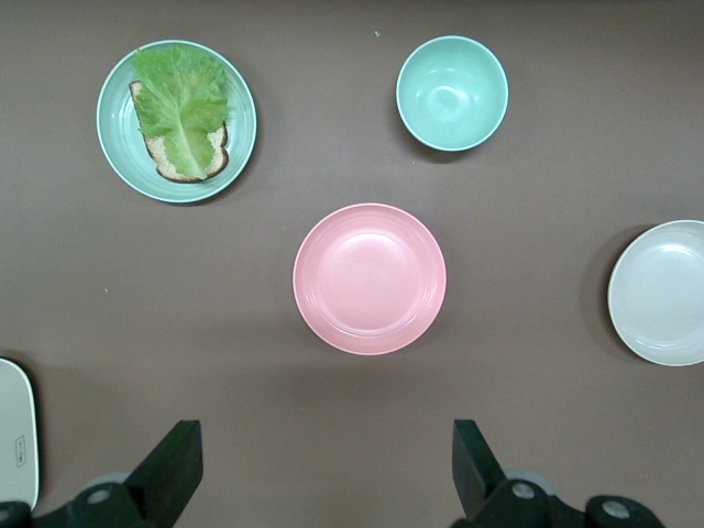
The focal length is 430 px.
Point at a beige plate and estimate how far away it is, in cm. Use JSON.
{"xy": [662, 290], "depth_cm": 57.0}
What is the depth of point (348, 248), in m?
0.569
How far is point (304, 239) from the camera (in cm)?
57.1
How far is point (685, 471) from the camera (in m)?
0.603
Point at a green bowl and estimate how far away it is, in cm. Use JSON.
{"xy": [451, 90], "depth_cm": 54.5}
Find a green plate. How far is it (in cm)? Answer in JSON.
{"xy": [116, 122], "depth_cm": 53.9}
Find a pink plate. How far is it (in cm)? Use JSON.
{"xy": [371, 278], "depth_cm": 57.3}
